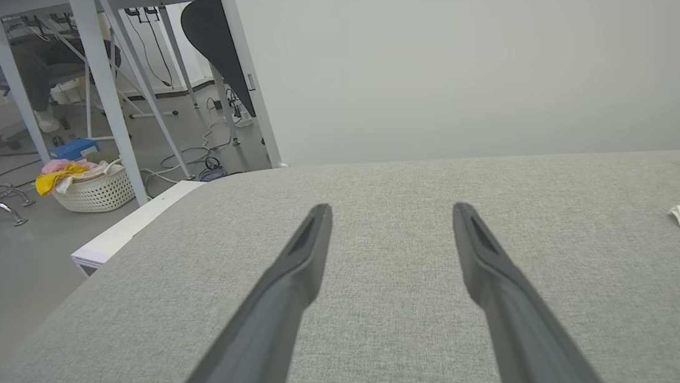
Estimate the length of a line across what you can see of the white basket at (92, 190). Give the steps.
Physical size ≈ 13.5 cm
Endpoints: (87, 178), (101, 212)
Size in pixels = √((101 − 87)² + (212 − 178)²) = 37 px
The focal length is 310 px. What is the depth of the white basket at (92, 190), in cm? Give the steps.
Distance from the camera = focal length × physical size ÷ size in pixels = 310 × 13.5 ÷ 37 = 113.1 cm
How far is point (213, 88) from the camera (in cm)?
275.4
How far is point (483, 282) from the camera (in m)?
0.079
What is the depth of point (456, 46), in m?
0.570
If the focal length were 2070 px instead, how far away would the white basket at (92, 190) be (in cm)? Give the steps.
Distance from the camera = focal length × physical size ÷ size in pixels = 2070 × 13.5 ÷ 37 = 755.3 cm
